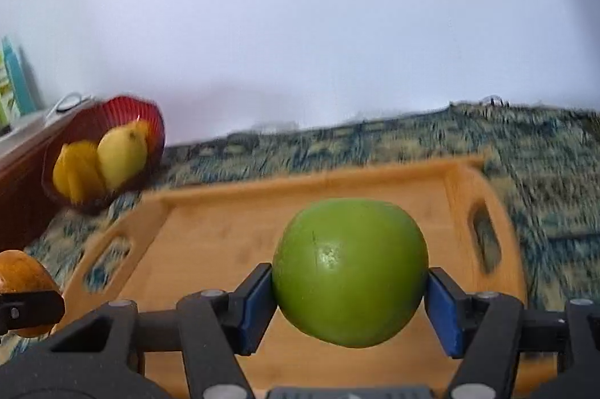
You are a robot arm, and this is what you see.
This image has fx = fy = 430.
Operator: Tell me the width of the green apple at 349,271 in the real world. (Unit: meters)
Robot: Approx. 0.048 meters
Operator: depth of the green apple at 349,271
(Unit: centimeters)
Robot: Approx. 11.6 centimeters
